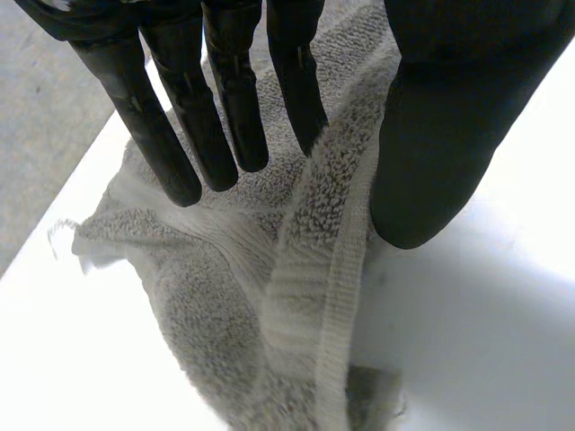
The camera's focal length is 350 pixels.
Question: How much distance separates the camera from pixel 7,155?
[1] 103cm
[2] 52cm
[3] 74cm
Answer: [2]

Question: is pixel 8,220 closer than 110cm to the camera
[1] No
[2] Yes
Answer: [2]

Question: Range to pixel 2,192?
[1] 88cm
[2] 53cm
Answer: [2]

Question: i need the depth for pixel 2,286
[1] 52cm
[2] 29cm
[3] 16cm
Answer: [1]

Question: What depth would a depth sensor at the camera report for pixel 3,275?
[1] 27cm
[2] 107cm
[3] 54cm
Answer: [3]

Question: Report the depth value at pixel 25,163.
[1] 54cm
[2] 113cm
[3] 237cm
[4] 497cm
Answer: [1]

